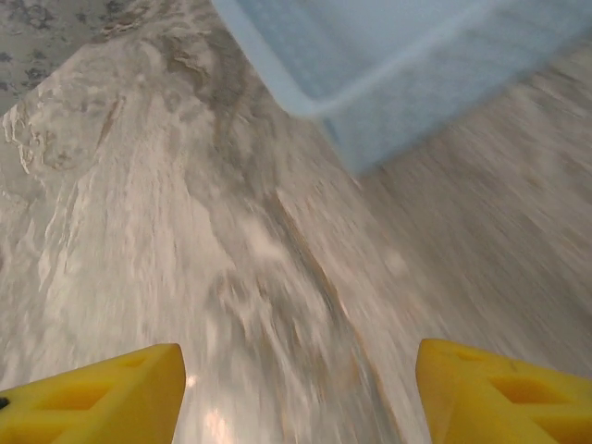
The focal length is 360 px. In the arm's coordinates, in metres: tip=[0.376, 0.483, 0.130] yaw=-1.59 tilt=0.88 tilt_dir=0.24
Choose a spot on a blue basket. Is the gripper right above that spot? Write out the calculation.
Blue basket: pixel (381, 69)
Going straight down, the gripper lands at: (360, 366)
Offset right in the image ~ 0.029 m
Offset up in the image ~ 0.103 m
Image right, in the arm's axes = (cos(yaw), sin(yaw)) = (cos(-1.59), sin(-1.59)) = (-0.019, -1.000)
Image up, in the arm's axes = (-sin(yaw), cos(yaw)) = (1.000, -0.019)
Move = offset right * image right + offset up * image up = 0.029 * (-0.019, -1.000) + 0.103 * (1.000, -0.019) = (0.102, -0.031) m
Target = tip + move = (0.376, 0.483) + (0.102, -0.031) = (0.478, 0.452) m
Distance to move = sqrt(0.102**2 + (-0.031)**2) = 0.107 m
Lined up (within 0.02 m)? 0.107 >= 0.02, so no
